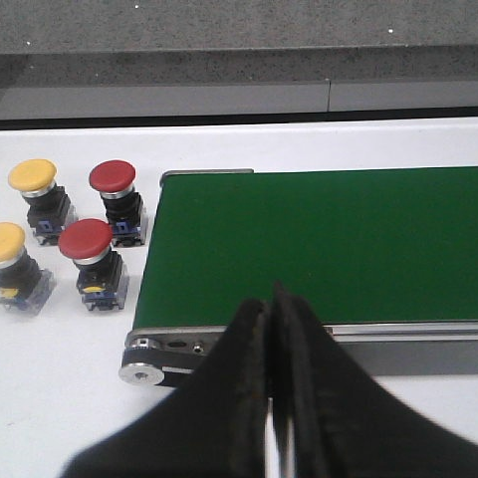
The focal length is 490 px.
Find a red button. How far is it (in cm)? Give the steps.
Location: (112, 176)
Endpoints: (89, 182), (135, 171)
Size in pixels = √((135 - 89)² + (182 - 171)²) = 47 px
Physical size ≈ 3.8 cm
Distance from the camera = focal length × physical size / size in pixels = 490 × 3.8 / 47 = 39.6 cm
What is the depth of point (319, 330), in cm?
9.8
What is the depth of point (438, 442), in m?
0.061
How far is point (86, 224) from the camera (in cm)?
37.2
